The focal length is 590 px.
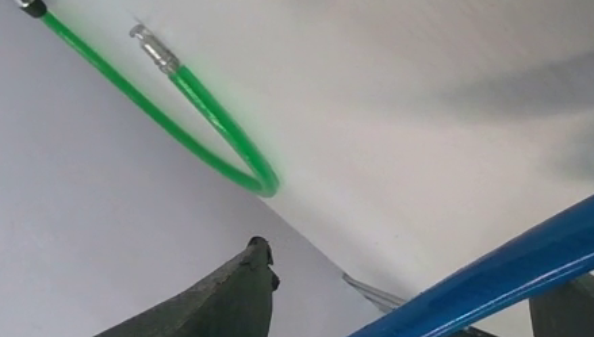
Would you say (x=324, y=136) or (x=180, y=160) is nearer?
(x=324, y=136)

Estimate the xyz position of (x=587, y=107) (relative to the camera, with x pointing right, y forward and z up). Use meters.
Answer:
(0.058, 0.110, 0.012)

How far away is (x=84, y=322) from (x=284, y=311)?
229 millimetres

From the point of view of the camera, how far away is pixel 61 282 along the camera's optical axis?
71.4 centimetres

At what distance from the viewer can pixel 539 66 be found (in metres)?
0.112

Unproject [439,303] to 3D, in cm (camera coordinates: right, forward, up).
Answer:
(3.0, 11.8, -2.8)

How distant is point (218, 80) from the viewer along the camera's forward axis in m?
0.341

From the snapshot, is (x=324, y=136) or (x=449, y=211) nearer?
(x=449, y=211)

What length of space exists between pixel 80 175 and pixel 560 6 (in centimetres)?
69.1

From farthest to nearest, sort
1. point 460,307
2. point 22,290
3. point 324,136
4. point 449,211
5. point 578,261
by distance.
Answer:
point 22,290, point 324,136, point 449,211, point 460,307, point 578,261

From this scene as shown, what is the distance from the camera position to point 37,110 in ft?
2.352

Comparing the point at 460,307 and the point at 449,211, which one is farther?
the point at 449,211

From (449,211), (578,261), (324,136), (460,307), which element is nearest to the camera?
(578,261)

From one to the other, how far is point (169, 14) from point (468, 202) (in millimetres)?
173

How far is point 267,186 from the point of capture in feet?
1.621

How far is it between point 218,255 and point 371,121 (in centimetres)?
56.1

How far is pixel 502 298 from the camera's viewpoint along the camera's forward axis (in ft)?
0.349

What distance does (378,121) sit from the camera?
20.7 cm

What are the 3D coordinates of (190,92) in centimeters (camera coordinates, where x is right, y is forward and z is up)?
(-6.5, 38.8, 4.7)

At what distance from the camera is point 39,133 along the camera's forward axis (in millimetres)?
716

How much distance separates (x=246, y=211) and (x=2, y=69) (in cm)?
30.8

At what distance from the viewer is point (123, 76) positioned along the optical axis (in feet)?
2.127

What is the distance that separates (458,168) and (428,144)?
0.042 ft
